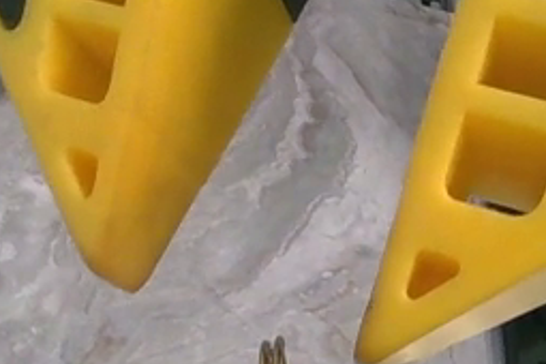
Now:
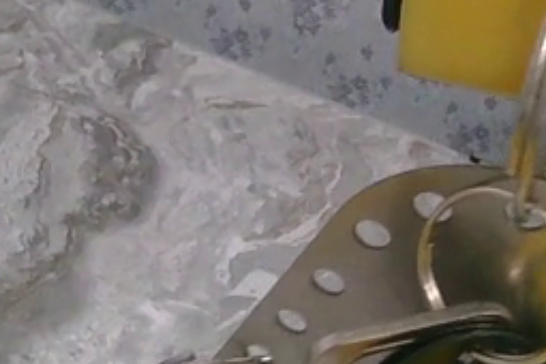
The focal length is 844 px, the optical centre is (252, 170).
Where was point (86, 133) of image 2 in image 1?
out of view
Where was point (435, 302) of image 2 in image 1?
moved
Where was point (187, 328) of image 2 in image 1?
hidden
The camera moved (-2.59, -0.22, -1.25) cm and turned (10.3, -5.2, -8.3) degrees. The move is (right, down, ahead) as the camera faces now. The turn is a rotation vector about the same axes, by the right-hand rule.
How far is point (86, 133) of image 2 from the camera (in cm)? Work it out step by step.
Same point in image 1: out of view, so can't triangulate
Depth: about 56.0 cm
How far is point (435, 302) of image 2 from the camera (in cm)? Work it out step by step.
Same point in image 1: it moved, so can't triangulate
Depth: about 8.9 cm
